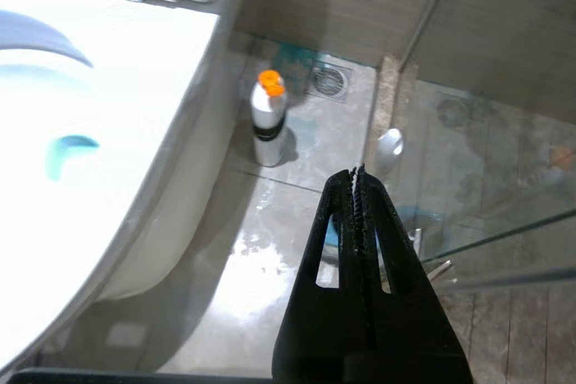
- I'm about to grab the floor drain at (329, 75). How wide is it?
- ~9.6 cm
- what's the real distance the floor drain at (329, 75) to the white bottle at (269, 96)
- ~36.8 cm
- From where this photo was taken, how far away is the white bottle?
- ~57.2 cm
